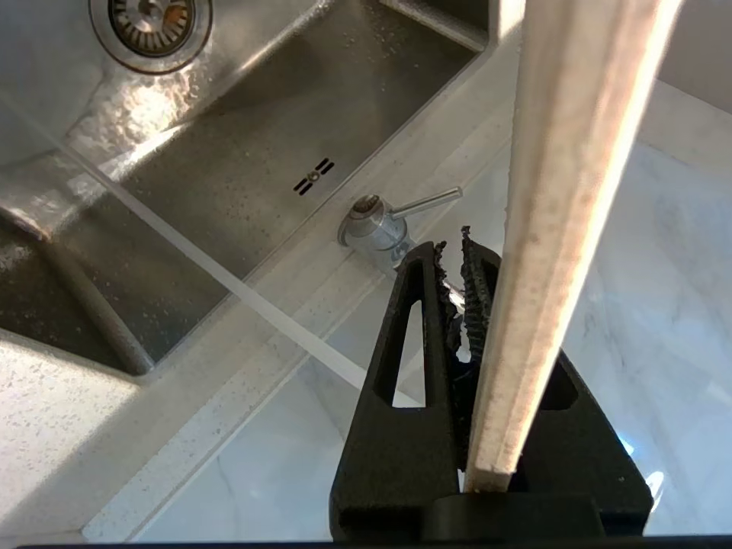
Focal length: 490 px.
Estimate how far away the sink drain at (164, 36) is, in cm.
45.4
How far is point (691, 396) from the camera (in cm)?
49.4
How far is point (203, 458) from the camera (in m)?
0.51
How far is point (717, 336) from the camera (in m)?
0.51
